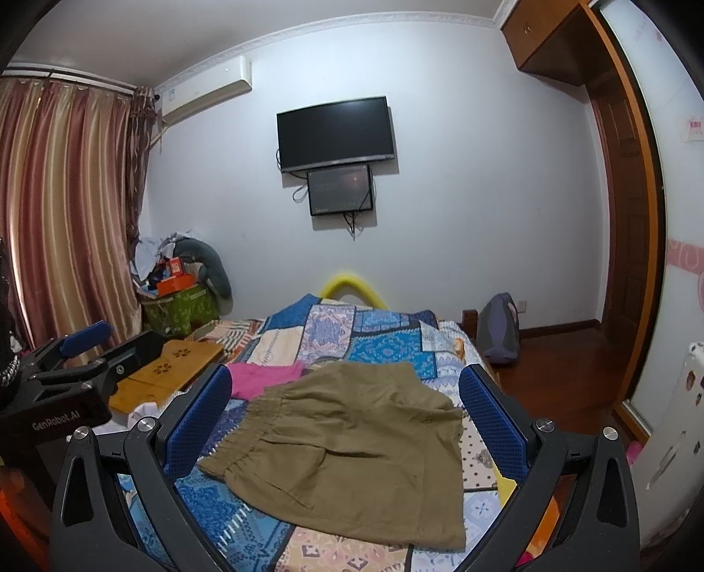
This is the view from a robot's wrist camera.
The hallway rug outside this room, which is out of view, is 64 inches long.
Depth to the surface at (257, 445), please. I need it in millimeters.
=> 356
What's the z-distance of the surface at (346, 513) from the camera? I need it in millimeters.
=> 243
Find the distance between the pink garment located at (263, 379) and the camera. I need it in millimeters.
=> 727
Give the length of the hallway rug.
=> 64 inches
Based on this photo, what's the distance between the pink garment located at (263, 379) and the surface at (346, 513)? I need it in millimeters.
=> 537
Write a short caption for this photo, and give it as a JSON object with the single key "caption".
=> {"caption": "An olive-brown garment laid out on a patchwork bedspread in a bedroom, seen between two gripper jaws"}
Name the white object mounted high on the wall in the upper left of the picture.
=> It is a wall-mounted air conditioner.
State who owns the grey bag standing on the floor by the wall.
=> I can't tell from the photo who owns the grey bag.
